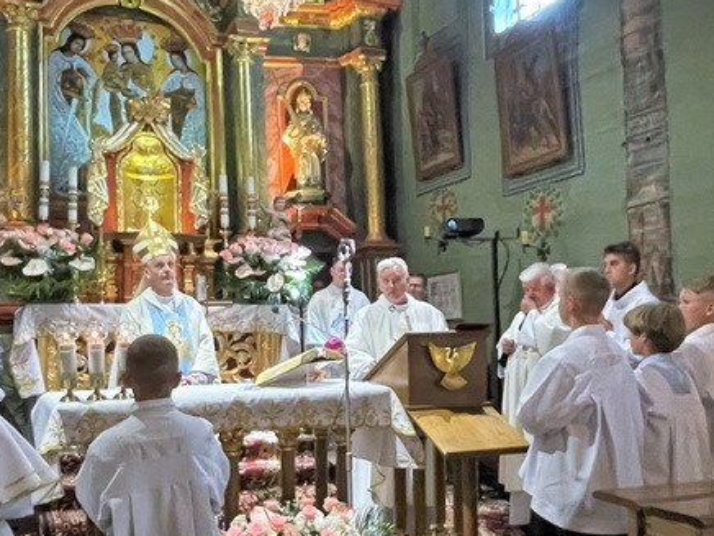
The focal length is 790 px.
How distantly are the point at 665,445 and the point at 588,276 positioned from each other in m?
0.82

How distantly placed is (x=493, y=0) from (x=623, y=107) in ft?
8.27

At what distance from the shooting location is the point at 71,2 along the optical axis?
370 inches

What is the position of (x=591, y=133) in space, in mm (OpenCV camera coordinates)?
(2192, -1245, 7607)

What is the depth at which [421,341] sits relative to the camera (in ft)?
15.0

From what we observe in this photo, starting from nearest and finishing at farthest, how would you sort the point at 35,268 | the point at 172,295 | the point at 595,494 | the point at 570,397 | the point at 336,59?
the point at 595,494 < the point at 570,397 < the point at 172,295 < the point at 35,268 < the point at 336,59

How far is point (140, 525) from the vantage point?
2.72 meters

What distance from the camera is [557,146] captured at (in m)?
7.94

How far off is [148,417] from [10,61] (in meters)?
7.51

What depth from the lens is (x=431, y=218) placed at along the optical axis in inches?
398

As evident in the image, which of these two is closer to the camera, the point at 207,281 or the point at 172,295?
the point at 172,295

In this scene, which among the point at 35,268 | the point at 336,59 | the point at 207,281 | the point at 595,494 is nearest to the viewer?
the point at 595,494

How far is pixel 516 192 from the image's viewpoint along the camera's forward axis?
857 centimetres

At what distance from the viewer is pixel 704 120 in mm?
6422

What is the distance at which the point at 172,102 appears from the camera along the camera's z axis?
33.0ft

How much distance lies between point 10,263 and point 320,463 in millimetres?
3751

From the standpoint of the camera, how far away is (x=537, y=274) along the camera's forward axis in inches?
212

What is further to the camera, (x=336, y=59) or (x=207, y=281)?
(x=336, y=59)

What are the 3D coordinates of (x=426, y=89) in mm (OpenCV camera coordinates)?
(858, -2208, 10073)

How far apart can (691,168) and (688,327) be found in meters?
2.57

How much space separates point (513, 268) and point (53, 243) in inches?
185

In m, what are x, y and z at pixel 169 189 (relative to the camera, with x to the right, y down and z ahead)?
(-2.30, -0.96, 9.71)

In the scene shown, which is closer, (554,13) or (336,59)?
(554,13)
